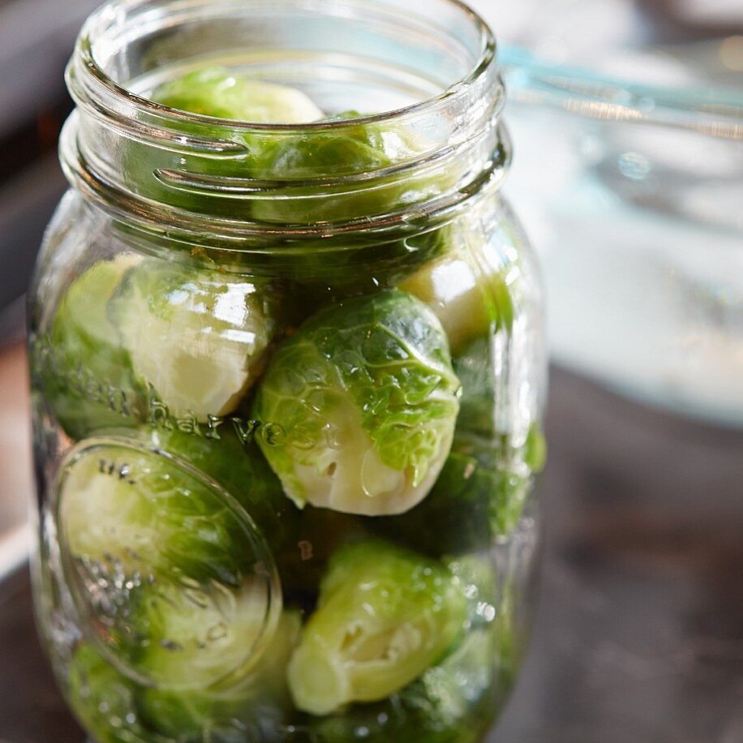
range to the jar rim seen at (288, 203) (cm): 30.2
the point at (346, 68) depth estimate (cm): 36.8
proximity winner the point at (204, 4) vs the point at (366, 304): point at (366, 304)
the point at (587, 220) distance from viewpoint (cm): 42.4
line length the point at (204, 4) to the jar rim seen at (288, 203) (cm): 7.4
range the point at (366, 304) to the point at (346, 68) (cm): 7.6
